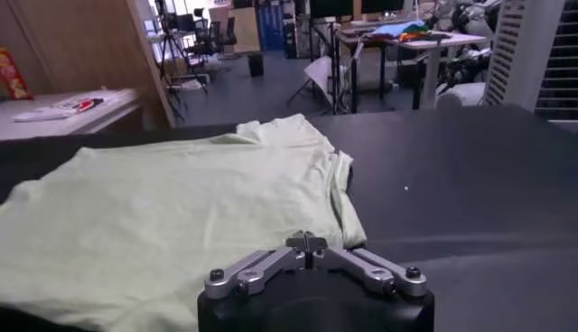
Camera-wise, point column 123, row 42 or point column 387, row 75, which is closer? It looks like point column 123, row 42 is nearer.
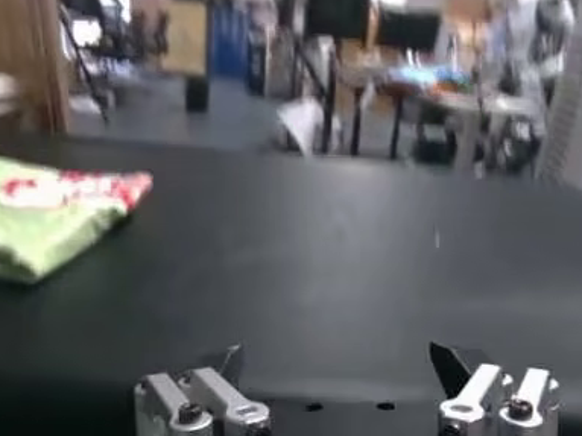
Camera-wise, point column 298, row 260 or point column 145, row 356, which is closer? It looks like point column 145, row 356 is nearer.
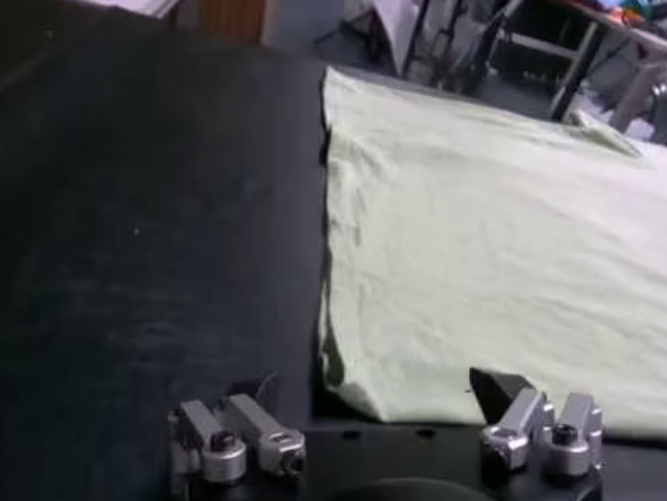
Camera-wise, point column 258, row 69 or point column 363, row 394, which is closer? It looks like point column 363, row 394 is nearer.
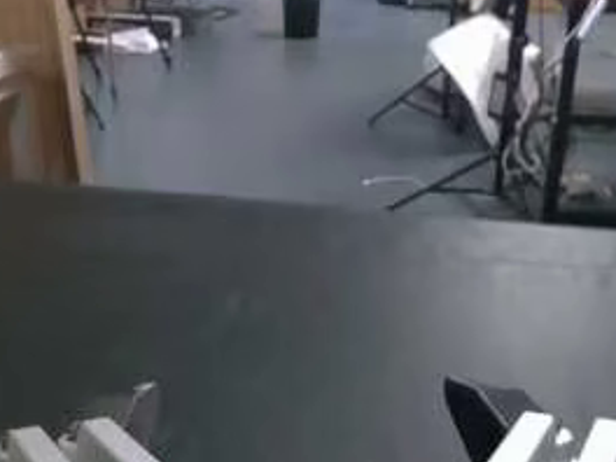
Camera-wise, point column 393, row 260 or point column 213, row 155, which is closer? It looks like point column 393, row 260 is nearer.
